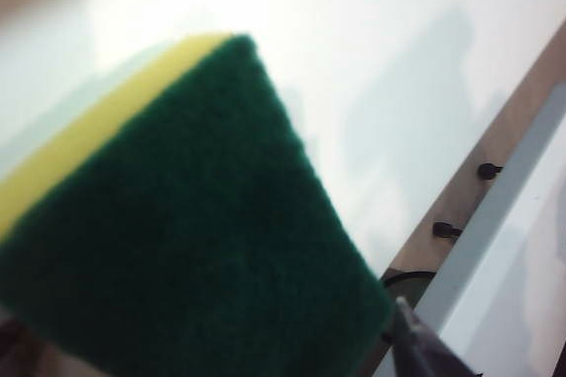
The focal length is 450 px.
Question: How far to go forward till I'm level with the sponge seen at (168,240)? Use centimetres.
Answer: 0.9

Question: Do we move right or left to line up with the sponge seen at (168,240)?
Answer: left

